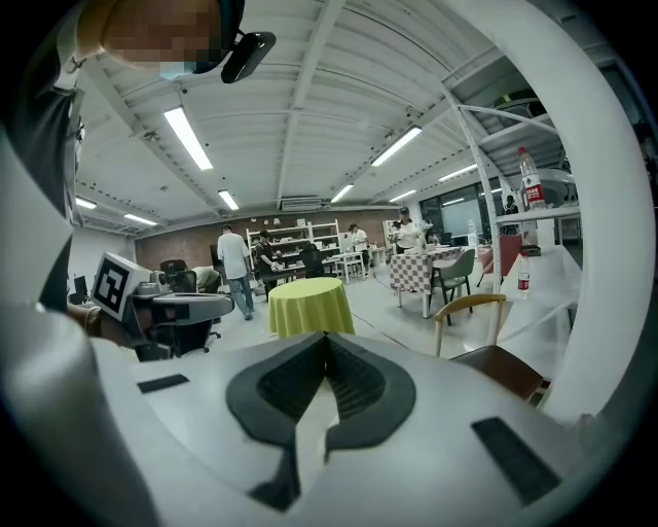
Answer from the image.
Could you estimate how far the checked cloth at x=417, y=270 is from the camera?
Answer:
166 centimetres
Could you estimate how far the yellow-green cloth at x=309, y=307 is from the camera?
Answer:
98 centimetres
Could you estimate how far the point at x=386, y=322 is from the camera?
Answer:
177 centimetres
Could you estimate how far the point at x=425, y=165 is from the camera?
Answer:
338 centimetres
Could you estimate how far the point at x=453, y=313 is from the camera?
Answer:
153 centimetres
